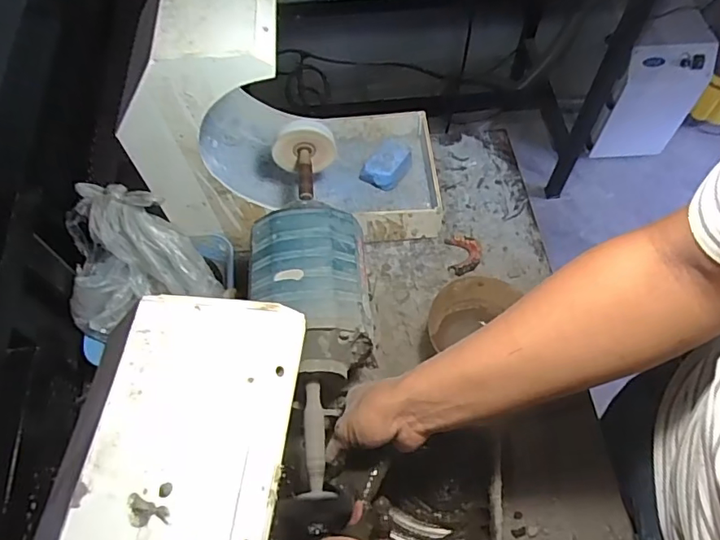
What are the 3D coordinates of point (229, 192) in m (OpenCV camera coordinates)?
(-0.159, -0.095, 0.642)

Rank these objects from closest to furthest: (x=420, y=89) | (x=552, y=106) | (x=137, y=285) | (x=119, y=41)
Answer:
(x=137, y=285) → (x=119, y=41) → (x=552, y=106) → (x=420, y=89)

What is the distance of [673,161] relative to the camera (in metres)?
1.634

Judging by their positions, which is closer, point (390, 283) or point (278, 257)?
point (278, 257)

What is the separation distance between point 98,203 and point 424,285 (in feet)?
1.384

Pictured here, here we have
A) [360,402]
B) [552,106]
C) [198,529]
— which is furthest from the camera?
[552,106]

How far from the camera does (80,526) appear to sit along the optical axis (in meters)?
0.290

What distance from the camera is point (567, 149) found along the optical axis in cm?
159.5

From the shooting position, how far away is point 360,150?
2.774 ft

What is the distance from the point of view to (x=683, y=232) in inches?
14.38

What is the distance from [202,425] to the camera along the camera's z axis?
316 mm

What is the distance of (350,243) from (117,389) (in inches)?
11.49

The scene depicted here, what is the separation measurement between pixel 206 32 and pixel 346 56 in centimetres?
134.9

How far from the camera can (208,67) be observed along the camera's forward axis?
478 mm

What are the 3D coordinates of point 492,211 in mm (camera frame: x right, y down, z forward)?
(197, -88, 776)

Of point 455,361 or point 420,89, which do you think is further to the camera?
point 420,89

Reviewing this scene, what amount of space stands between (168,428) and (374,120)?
594 millimetres

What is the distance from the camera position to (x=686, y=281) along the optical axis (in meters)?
0.373

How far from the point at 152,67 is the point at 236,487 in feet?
1.216

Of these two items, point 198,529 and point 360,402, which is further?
point 360,402

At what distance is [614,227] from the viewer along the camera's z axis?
159.7 centimetres

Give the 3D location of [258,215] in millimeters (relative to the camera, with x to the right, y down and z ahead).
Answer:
(-131, -71, 678)

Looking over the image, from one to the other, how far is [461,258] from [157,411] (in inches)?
20.09
